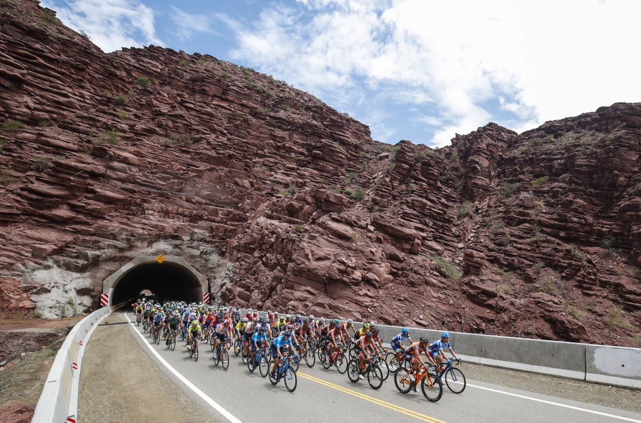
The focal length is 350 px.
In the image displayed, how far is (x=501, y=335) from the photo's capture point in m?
21.4

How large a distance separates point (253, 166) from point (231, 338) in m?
30.1

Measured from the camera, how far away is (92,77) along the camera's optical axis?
40.7 m

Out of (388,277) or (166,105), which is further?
(166,105)

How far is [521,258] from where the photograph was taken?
2736cm

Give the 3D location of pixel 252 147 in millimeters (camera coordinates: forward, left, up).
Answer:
(46781, 9091, 8521)

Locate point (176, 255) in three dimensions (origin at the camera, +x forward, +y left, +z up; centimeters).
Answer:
(3497, 1436, -434)

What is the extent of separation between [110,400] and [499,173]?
39785 mm

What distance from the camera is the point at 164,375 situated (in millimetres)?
11656

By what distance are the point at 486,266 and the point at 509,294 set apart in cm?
369

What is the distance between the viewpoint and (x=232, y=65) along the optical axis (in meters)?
65.6

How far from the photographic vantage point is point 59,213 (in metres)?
30.1

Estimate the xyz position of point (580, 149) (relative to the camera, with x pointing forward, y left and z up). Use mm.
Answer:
(32531, -24122, 5776)

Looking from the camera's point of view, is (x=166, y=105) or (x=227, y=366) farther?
(x=166, y=105)

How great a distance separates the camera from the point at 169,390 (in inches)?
387

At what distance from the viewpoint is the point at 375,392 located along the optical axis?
33.1 ft

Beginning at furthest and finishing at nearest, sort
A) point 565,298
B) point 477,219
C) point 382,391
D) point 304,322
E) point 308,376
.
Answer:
point 477,219 → point 565,298 → point 304,322 → point 308,376 → point 382,391

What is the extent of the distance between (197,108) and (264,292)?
30.0m

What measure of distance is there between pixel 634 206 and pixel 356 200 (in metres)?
22.6

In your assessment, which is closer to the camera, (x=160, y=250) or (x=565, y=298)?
(x=565, y=298)

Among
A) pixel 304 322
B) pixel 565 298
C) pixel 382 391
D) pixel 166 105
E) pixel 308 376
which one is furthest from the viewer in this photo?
pixel 166 105

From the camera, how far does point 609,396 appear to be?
9289 millimetres

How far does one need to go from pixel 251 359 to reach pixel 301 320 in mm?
4076
